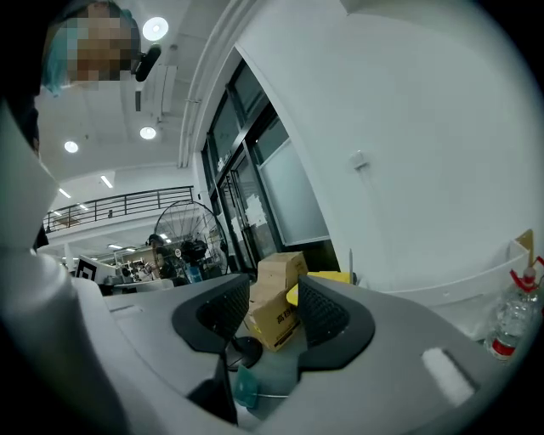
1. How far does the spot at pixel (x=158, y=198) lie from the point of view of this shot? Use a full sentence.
From the lens, the spot at pixel (x=158, y=198) is about 389.1 cm away.
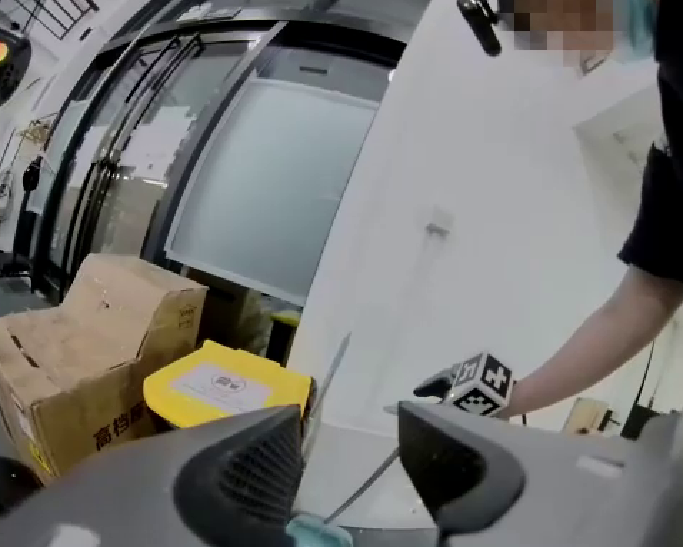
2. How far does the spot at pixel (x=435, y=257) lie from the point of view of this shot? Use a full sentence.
From the lens, the spot at pixel (x=435, y=257) is about 77.8 cm away.
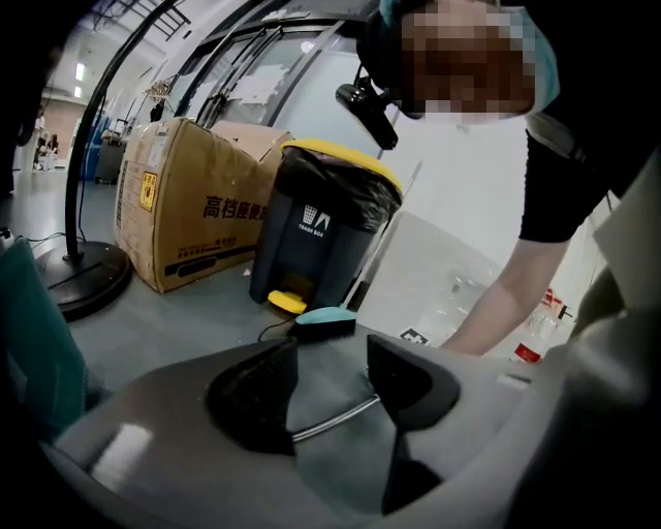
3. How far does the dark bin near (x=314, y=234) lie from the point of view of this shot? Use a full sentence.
From the lens, the dark bin near (x=314, y=234) is about 44.2 cm away.
